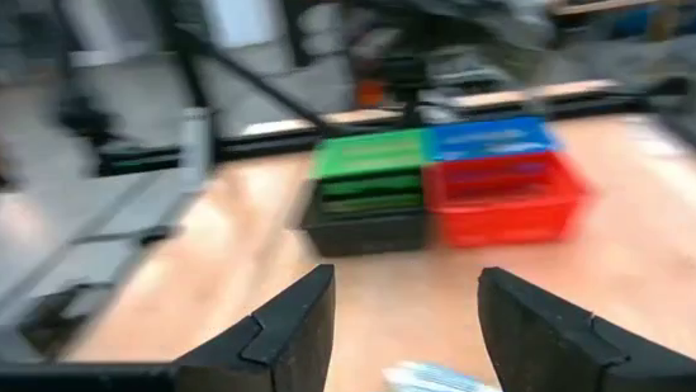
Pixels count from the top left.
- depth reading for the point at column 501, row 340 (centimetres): 9
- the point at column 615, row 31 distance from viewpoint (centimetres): 315
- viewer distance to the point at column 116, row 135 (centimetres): 82
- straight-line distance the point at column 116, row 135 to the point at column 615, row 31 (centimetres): 364
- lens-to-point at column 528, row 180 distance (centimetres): 48
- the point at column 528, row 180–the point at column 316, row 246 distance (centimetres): 26
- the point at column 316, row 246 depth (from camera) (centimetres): 44
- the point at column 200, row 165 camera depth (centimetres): 72
